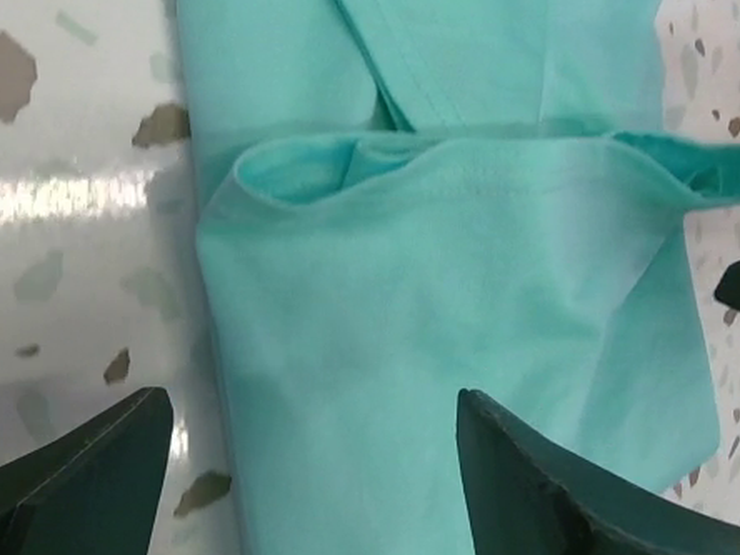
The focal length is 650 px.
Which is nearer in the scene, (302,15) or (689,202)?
(302,15)

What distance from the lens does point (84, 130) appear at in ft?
0.54

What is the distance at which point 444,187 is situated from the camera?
0.676 feet

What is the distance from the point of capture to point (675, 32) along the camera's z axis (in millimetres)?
327

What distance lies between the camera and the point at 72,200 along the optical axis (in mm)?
165

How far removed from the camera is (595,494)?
87 mm

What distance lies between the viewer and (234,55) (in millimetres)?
186

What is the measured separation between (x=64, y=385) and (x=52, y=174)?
0.06 meters

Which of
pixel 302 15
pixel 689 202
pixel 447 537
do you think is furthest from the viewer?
pixel 689 202

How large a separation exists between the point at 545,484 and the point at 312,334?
11.6 centimetres

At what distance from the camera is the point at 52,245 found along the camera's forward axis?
16.3cm

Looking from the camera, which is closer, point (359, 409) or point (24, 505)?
point (24, 505)

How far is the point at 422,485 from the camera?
22.6cm

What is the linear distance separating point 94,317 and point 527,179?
0.14 meters

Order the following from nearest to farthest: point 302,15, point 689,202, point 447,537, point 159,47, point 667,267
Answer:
point 159,47 → point 302,15 → point 447,537 → point 689,202 → point 667,267

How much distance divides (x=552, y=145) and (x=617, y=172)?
38mm

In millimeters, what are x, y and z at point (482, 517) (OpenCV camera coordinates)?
(22, 46, 124)

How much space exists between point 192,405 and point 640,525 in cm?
14.1

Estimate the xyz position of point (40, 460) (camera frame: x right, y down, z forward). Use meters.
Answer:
(-0.050, 0.028, 0.096)

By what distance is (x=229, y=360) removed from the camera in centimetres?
18.1

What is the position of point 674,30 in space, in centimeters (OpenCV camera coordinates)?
(14.9, -12.1, 32.6)

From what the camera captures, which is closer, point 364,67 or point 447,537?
point 364,67

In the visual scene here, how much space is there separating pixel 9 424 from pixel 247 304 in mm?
68
